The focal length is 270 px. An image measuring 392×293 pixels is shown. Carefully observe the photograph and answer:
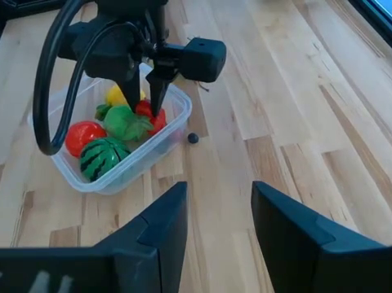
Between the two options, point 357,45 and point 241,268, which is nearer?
point 241,268

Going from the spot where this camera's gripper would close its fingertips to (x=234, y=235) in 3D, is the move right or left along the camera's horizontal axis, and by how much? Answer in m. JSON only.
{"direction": "right", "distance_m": 0.034}

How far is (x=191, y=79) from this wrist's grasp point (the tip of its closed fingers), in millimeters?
231

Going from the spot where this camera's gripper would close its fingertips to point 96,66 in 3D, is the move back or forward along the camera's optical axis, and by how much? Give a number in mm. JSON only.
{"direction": "forward", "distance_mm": 160}

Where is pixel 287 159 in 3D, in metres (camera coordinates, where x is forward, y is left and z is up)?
(0.351, -0.122, -0.017)

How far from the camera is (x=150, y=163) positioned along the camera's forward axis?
359mm

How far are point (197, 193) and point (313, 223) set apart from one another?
275mm

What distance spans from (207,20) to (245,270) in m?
0.473

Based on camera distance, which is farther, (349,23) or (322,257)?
(349,23)

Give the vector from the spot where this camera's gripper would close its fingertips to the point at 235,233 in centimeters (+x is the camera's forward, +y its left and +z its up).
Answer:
(19.7, -3.5, -8.2)

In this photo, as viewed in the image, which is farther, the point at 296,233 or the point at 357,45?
the point at 357,45

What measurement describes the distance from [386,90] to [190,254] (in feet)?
1.216

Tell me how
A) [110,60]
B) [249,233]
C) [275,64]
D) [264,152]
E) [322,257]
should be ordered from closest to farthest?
[322,257]
[110,60]
[249,233]
[264,152]
[275,64]

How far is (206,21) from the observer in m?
0.544

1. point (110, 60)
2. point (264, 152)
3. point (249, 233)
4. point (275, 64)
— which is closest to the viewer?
point (110, 60)

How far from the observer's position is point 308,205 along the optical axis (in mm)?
314

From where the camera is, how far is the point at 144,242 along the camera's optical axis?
0.060 m

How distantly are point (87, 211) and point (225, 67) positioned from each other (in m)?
0.316

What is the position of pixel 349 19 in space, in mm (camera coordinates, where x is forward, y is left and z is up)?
(494, -287, 239)

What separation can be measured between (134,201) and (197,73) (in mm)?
181

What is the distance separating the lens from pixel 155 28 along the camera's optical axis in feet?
0.914

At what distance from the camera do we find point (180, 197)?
0.290ft

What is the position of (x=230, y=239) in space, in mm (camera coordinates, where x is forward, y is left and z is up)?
(303, -40, -107)

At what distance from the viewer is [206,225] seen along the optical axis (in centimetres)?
31.5

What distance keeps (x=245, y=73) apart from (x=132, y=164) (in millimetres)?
257

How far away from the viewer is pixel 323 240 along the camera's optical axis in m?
0.060

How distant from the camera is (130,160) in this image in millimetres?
305
